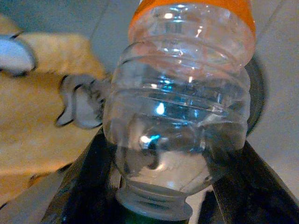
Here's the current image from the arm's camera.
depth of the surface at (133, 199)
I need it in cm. The camera is 6.7 cm from the surface at (133, 199).
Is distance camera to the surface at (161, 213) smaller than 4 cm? no
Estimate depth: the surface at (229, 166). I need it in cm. Estimated at 7.0 cm.
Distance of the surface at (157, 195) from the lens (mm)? 68 mm, roughly.
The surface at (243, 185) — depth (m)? About 0.064 m.
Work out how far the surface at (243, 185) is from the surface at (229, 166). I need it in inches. Around 0.3 in, point to point.
